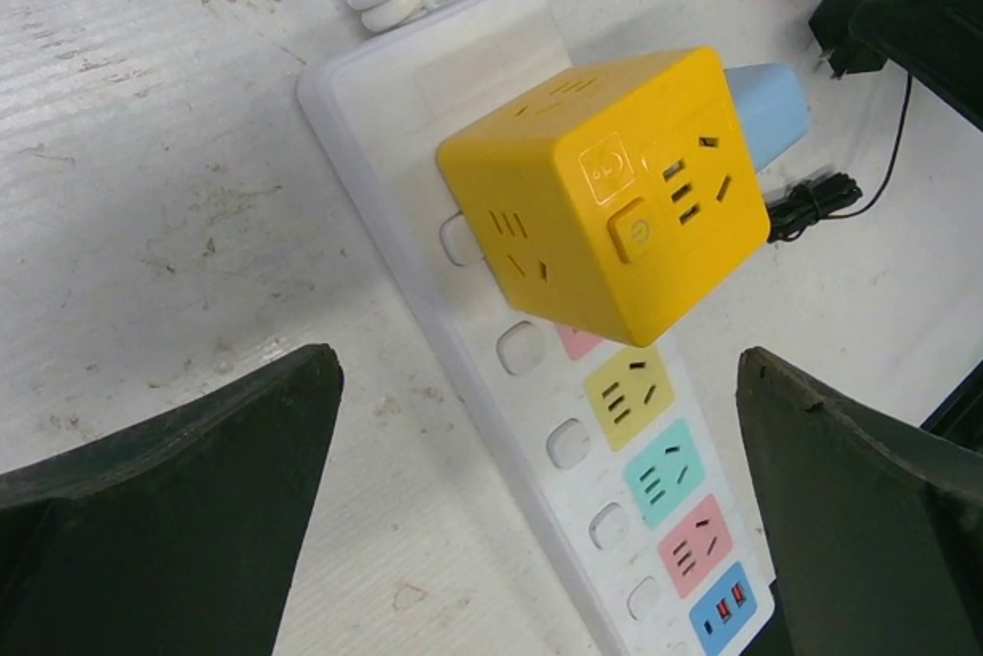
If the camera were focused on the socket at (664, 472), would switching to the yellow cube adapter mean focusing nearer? yes
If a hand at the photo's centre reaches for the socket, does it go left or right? right
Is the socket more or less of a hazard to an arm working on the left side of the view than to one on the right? less
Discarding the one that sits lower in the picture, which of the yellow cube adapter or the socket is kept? the yellow cube adapter
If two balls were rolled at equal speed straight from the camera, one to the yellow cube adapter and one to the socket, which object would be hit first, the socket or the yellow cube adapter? the yellow cube adapter
